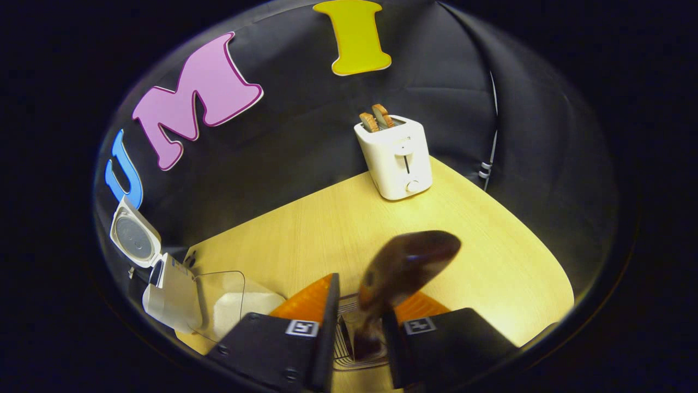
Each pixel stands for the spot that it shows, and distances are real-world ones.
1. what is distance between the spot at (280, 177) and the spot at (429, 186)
0.388 meters
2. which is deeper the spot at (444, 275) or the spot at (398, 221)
the spot at (398, 221)
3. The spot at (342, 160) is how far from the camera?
0.481 meters
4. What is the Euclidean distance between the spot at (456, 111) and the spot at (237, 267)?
0.792 meters
